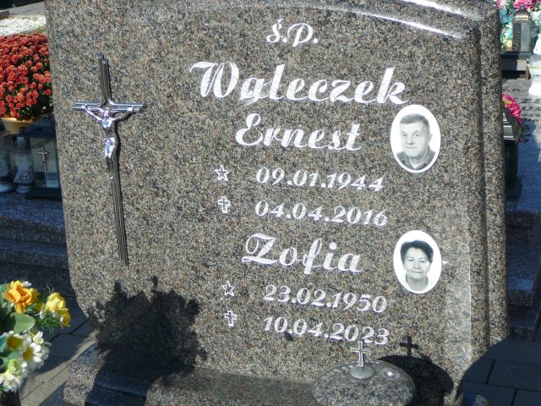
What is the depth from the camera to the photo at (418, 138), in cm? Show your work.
Opposite edges: (415, 104), (415, 173)
Actual size parallel to the image plane ≈ 14.5 cm
Size in pixels = 173 − 104 = 69 px
Focal length ≈ 950 px
Distance = focal length × actual size / size in pixels = 950 × 14.5 / 69 = 199.6 cm
